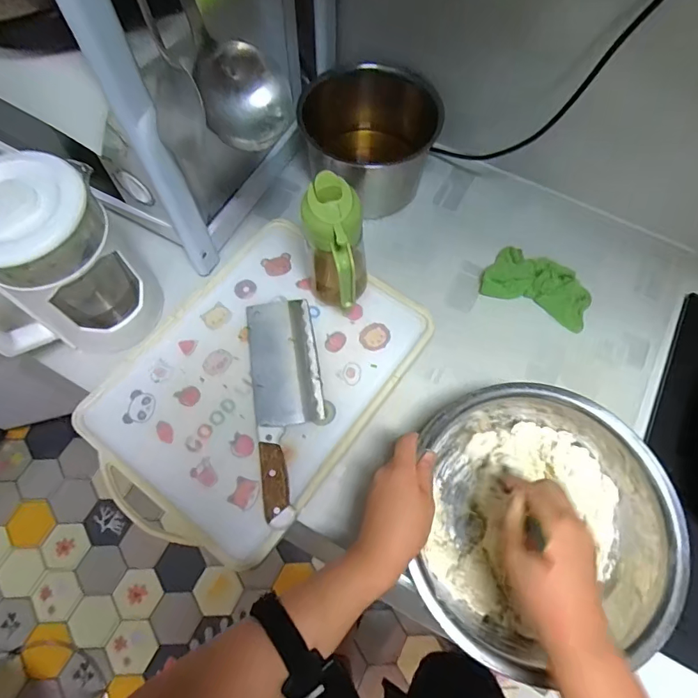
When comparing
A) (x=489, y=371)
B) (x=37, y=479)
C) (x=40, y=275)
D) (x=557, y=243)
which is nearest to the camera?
(x=40, y=275)

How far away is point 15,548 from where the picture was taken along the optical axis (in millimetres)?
1137

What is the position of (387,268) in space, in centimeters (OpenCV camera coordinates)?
(5.3, -11.3, 64.8)

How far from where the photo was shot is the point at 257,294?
0.629 meters

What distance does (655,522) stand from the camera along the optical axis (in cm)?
46.3

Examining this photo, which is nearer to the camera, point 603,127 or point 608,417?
point 608,417

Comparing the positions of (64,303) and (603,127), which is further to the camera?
(603,127)

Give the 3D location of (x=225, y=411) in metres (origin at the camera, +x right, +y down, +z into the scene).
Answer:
(-0.151, 0.076, 0.565)

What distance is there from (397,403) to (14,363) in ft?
3.318

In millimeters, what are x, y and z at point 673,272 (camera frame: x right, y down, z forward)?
(464, -109, 664)

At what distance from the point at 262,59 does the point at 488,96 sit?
0.423 meters

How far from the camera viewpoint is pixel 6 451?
1.209 metres

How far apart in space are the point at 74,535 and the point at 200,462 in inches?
35.50

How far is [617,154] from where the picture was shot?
0.800m

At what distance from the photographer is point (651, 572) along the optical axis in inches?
17.55

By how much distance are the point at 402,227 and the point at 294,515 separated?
1.408 feet

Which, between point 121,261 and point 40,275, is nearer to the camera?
point 40,275

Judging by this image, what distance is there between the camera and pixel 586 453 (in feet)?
1.706

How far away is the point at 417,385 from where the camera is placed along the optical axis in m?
0.589

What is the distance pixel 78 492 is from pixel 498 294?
45.75 inches

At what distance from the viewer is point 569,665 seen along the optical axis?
1.019ft

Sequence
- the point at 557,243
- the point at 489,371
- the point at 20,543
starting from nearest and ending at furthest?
the point at 489,371
the point at 557,243
the point at 20,543

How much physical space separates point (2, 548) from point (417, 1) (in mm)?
1422
